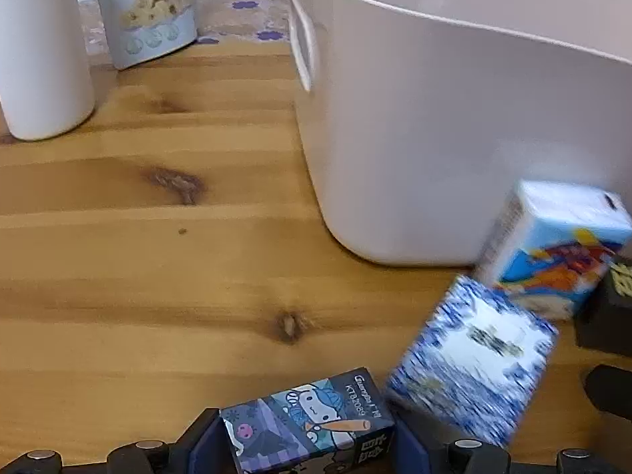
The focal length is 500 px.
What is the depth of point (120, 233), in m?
0.228
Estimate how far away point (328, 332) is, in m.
0.198
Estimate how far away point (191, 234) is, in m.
0.229
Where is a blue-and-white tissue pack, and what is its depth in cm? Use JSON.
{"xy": [472, 370], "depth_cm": 16.4}
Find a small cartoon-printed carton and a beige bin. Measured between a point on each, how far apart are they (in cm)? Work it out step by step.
Small cartoon-printed carton: at (308, 441), depth ~ 13.5 cm
Beige bin: at (512, 133), depth ~ 14.9 cm
Difference in the image plane ~ 11.7 cm
Depth difference = 14.9 - 13.5 = 1.4 cm
Total distance = sqrt(difference in the image plane**2 + depth difference**2) = sqrt(11.7**2 + 1.4**2) = 11.8 cm
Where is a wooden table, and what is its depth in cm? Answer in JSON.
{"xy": [78, 280], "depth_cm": 20.9}
